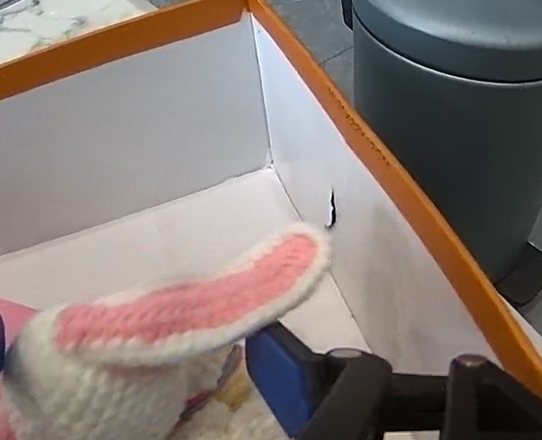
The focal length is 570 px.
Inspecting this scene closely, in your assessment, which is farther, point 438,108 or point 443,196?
point 443,196

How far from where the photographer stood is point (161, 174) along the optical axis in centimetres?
30.0

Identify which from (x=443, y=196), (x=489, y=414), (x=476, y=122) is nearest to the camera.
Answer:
(x=489, y=414)

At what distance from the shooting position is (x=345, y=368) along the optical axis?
3.75 inches

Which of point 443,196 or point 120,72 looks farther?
point 443,196

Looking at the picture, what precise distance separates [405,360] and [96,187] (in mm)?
176

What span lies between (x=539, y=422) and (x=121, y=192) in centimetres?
25.5

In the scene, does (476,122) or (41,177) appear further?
(476,122)

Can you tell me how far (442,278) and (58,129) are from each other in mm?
184

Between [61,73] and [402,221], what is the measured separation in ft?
0.514

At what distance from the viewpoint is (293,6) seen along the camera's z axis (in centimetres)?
123.6

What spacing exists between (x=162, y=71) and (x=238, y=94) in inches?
1.71

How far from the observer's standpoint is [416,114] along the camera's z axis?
0.508 metres

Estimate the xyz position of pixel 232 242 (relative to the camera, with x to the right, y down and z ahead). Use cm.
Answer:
(-2.0, 1.2, 29.6)

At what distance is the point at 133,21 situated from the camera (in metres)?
0.231

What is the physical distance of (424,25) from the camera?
44.2 centimetres

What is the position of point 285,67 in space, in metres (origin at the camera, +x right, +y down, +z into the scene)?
(0.007, -0.061, 0.231)

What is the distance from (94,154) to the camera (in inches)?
10.74

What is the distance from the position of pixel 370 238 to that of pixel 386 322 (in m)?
0.036

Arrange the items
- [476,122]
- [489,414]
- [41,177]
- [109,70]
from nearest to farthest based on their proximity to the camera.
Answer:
[489,414], [109,70], [41,177], [476,122]

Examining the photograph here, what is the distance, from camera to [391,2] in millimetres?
461

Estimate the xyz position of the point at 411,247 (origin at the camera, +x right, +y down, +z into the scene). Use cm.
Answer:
(4.3, 0.8, 17.1)

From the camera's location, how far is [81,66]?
23.5cm
